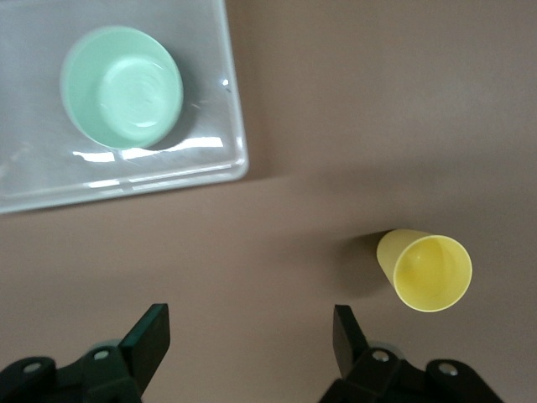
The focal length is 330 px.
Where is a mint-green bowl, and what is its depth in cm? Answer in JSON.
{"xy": [122, 84], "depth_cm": 36.7}
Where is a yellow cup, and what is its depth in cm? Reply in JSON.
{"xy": [428, 266], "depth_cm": 36.1}
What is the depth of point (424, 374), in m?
0.10
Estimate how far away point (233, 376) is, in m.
0.41
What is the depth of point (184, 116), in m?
0.37
